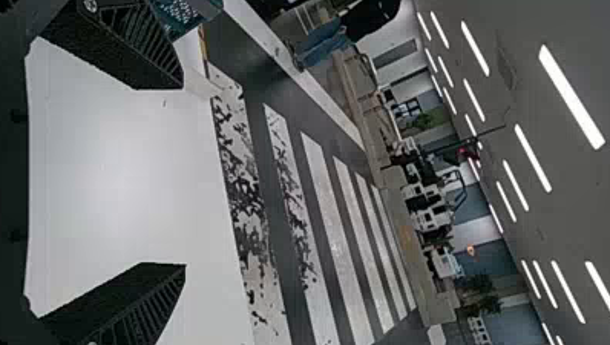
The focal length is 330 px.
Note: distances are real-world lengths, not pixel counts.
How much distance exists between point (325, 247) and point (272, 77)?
5.928 feet

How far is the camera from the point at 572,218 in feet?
15.858

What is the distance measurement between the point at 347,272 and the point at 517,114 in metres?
4.312

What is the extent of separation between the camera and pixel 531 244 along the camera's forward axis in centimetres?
839.6

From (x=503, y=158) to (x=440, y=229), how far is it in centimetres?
283.1

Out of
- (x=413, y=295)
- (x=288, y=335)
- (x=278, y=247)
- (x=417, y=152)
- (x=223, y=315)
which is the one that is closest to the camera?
(x=223, y=315)

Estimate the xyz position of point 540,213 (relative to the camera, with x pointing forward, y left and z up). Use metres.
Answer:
(6.481, -4.643, -0.819)

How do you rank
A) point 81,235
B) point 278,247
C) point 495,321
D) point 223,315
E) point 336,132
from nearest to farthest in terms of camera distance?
point 81,235
point 223,315
point 278,247
point 336,132
point 495,321

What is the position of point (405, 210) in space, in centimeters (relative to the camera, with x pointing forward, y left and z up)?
(784.1, -237.1, -90.7)

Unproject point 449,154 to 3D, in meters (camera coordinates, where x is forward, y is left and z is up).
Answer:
(6.244, -2.729, 0.346)

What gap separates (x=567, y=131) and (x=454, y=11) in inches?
163.62

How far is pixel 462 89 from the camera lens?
930.4cm

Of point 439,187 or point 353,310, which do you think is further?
point 439,187

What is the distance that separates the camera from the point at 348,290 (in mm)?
3211

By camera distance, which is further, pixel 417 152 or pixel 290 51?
pixel 417 152

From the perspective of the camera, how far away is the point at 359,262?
12.519ft

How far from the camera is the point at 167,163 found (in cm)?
57.4

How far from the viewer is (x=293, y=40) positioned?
190.30 inches

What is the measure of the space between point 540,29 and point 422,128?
11.392 meters

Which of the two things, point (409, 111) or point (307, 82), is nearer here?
point (307, 82)

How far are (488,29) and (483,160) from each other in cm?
602.2

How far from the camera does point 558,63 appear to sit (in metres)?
3.499

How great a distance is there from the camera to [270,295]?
2.017 metres
